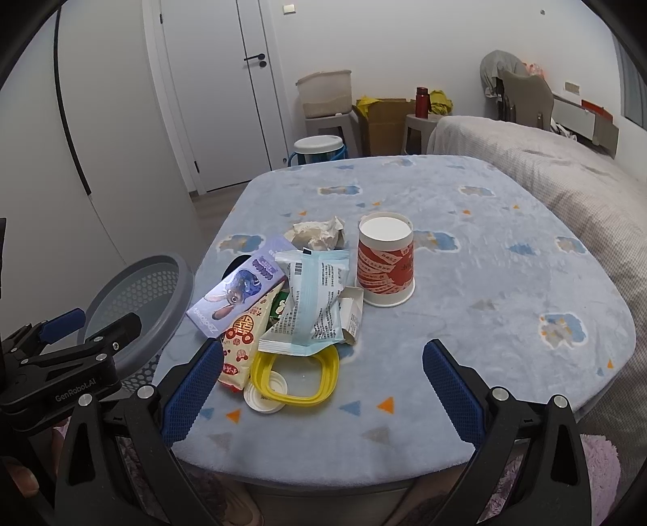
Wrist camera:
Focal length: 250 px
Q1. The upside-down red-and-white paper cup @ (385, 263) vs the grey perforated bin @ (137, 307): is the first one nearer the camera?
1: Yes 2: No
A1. 1: Yes

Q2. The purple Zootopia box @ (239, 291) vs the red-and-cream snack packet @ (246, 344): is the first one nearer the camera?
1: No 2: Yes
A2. 1: No

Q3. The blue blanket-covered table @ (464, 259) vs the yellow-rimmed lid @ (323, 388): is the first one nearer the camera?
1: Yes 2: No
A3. 2: No

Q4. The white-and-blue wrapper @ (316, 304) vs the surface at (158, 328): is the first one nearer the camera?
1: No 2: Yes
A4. 2: Yes

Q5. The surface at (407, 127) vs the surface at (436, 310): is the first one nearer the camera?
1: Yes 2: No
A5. 2: No

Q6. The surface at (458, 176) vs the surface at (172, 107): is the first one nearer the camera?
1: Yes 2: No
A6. 1: Yes

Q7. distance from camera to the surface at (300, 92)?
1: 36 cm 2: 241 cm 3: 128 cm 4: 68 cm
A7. 3: 128 cm

